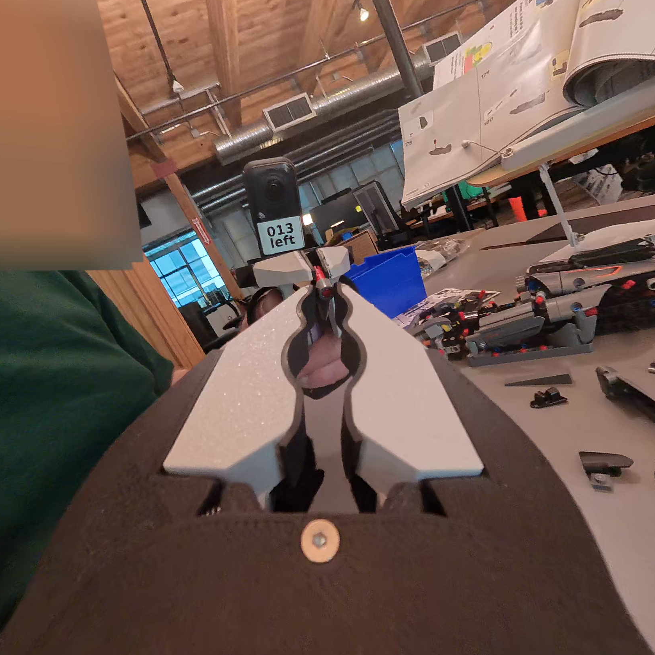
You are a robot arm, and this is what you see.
Of the point at (6, 546) and the point at (547, 411), is the latter farther from the camera? (Y/N)
Answer: Y.
Depth reading at the point at (282, 311) in millimeters?
Answer: 111 millimeters.
quick q: the point at (34, 496) under 90 millimeters from the cam? (Y/N)
Answer: N.
how far away is the point at (547, 411) from the point at (34, 496)
(Unit: millimeters)
Answer: 326 millimeters.
